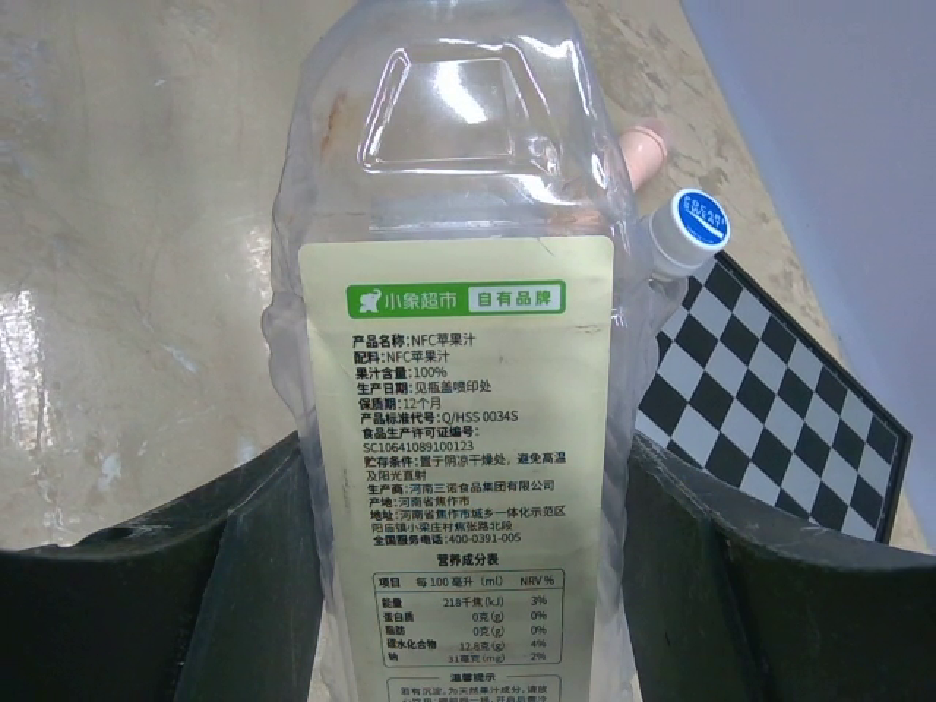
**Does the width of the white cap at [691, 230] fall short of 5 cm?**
yes

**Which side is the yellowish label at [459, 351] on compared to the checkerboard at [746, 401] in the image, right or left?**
left

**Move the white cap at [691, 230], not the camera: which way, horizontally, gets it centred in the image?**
left

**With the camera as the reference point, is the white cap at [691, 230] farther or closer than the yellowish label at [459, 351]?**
farther

